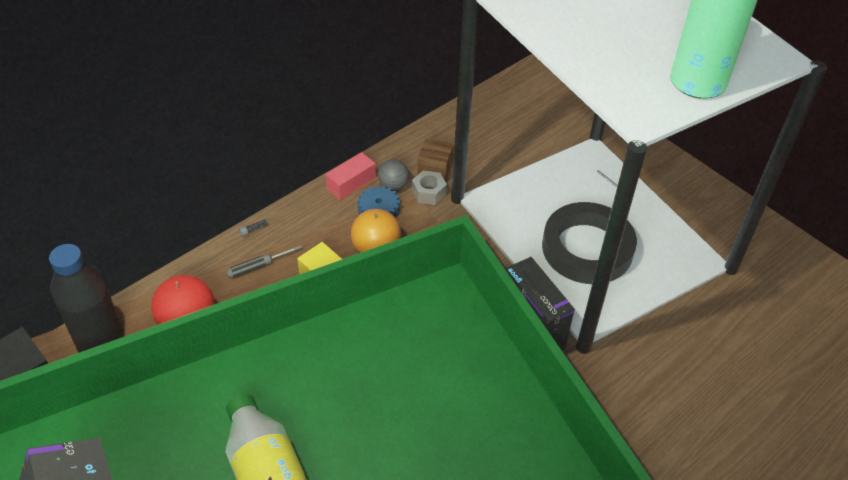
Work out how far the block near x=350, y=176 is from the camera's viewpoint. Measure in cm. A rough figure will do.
118 cm.
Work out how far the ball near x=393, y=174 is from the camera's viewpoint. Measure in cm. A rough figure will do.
118 cm.
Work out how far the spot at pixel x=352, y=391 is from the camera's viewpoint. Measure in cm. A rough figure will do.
101 cm.
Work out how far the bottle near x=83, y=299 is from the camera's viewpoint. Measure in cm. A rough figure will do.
95 cm.
